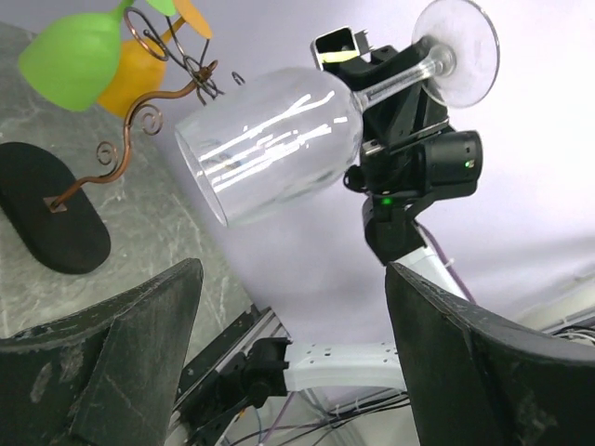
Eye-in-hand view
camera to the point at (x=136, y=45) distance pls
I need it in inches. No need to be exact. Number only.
17
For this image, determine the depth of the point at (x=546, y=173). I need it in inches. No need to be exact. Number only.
28
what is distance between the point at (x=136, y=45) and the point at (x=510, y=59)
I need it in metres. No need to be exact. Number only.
0.67
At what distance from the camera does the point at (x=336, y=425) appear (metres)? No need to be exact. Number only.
0.85
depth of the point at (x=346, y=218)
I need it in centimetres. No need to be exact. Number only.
80
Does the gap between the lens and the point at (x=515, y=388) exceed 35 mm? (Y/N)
Y
